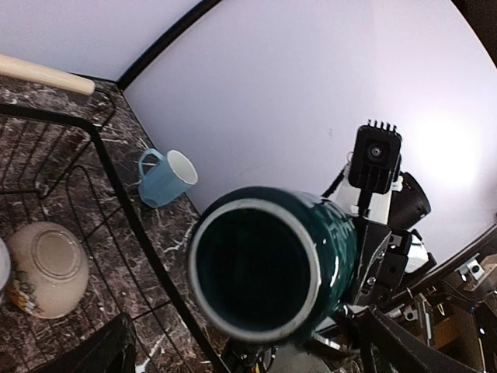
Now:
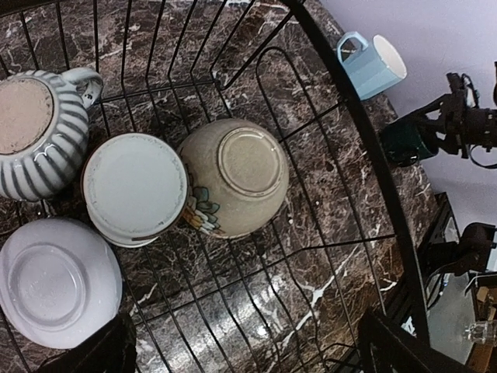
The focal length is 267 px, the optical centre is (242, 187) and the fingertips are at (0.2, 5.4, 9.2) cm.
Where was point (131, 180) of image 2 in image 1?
out of view
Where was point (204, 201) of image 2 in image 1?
[25, 283]
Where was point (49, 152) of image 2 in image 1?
out of view
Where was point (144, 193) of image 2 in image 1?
out of view
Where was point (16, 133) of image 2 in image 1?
out of view
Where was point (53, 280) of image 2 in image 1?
out of view
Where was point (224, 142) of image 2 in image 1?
[37, 238]
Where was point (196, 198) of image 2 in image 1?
[19, 280]
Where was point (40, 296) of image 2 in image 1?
out of view
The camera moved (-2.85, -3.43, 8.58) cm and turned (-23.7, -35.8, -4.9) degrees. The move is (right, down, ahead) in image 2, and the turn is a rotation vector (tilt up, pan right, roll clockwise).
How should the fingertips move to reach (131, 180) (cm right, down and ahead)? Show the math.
In image 1: out of view, so can't triangulate
Estimated depth ~ 14.8 cm
Right of the camera ~ -6.5 cm
Down from the camera ~ -0.4 cm
Offset = (right, down, depth) - fingertips = (-6.5, -0.4, 14.8) - (0.2, 5.4, 9.2) = (-6.7, -5.8, 5.6) cm
Would closing now pinch that exact spot? no
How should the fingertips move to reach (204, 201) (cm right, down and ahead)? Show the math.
In image 1: (25, 283)
Lens distortion: too large to triangulate
Estimated depth ~ 20.7 cm
Right of the camera = (x - centre x) * depth / focal length = (204 - 242) * 20.7 / 267 = -2.9 cm
Down from the camera = (y - centre y) * depth / focal length = (201 - 187) * 20.7 / 267 = 1.1 cm
Offset = (right, down, depth) - fingertips = (-2.9, 1.1, 20.7) - (0.2, 5.4, 9.2) = (-3.1, -4.3, 11.5) cm
Would closing now pinch that exact spot? no
